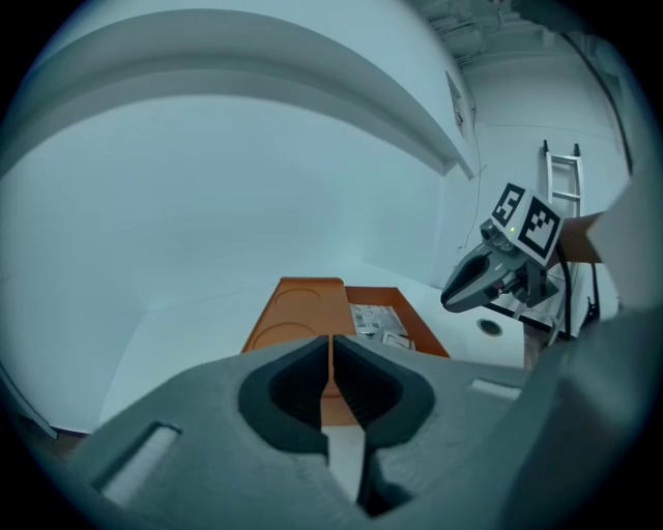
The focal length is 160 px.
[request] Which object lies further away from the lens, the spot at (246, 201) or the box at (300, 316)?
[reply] the spot at (246, 201)
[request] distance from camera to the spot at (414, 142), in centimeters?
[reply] 67.2 centimeters
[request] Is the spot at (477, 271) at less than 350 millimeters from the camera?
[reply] yep
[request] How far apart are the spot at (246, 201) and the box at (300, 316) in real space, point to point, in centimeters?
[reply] 31.3 centimeters
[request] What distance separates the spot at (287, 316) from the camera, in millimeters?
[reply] 237 millimeters
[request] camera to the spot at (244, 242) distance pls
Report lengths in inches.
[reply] 15.0 inches
